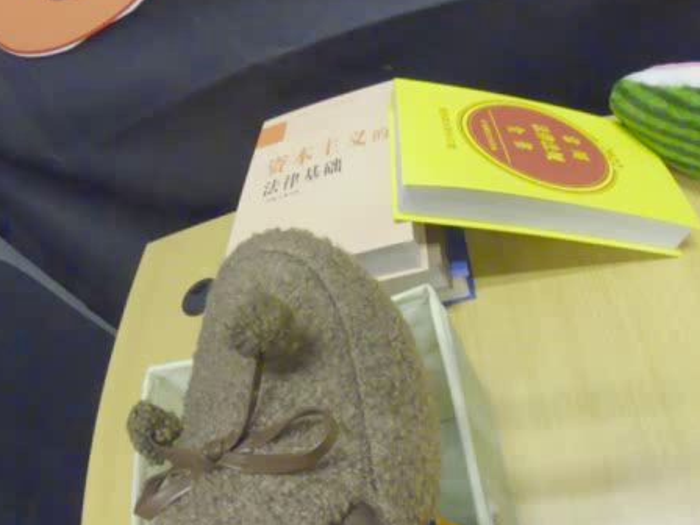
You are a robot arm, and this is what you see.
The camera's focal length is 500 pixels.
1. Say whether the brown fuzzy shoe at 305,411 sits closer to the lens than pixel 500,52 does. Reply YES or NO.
YES
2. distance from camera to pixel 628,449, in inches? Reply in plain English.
The z-distance from the camera to pixel 628,449 is 11.4 inches.
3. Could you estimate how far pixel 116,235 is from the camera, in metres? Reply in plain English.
Seen from the camera, pixel 116,235 lies at a depth of 0.776 metres.
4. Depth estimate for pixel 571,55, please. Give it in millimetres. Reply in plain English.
Along the camera's viewing axis, pixel 571,55 is 543 millimetres out.
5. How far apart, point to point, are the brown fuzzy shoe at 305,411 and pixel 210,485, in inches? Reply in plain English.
The vector from the brown fuzzy shoe at 305,411 to pixel 210,485 has a length of 1.4 inches.
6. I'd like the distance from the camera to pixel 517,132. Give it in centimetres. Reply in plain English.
The camera sees pixel 517,132 at a depth of 39.9 centimetres.
